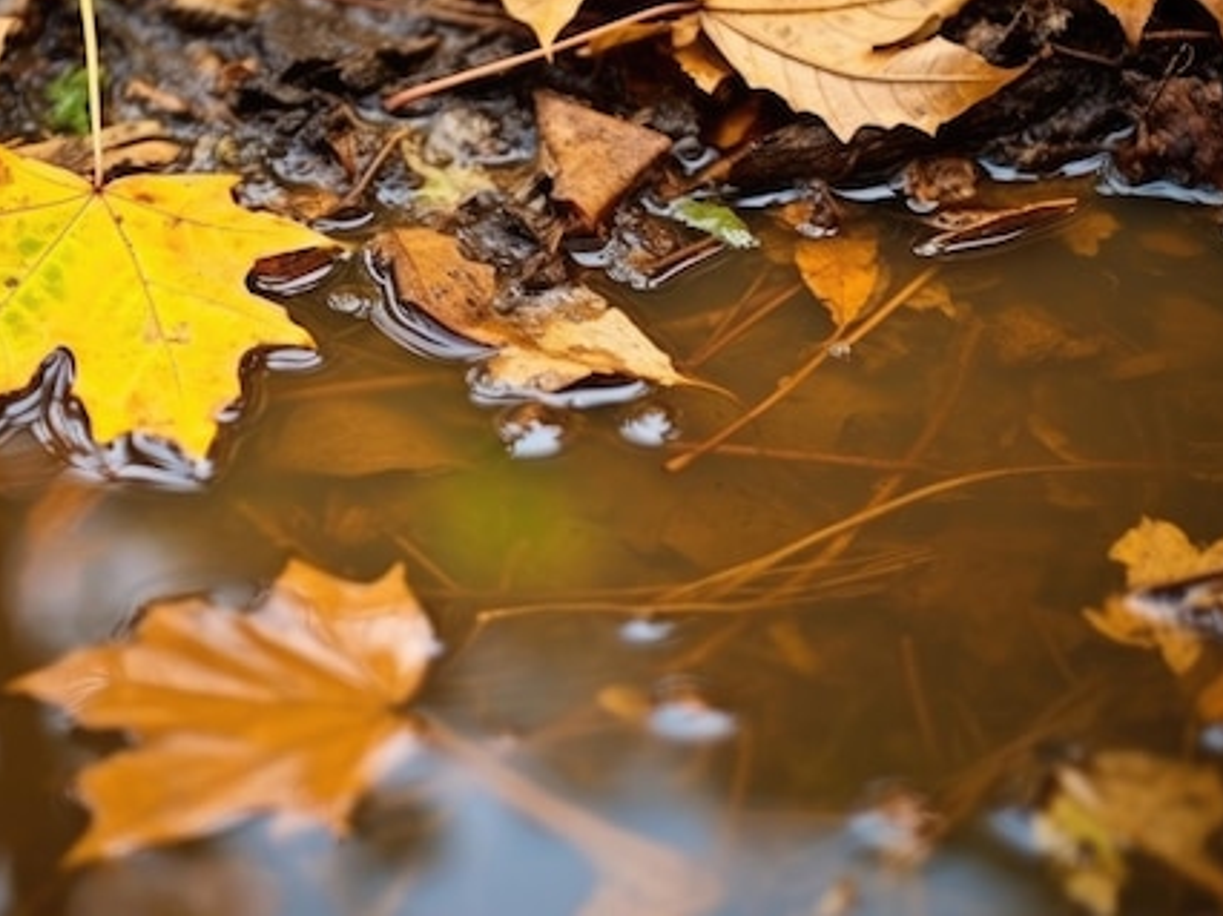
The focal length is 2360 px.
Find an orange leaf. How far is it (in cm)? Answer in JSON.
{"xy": [245, 707], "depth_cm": 42.0}
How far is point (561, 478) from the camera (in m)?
0.47
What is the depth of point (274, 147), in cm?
54.3
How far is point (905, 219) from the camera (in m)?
0.53
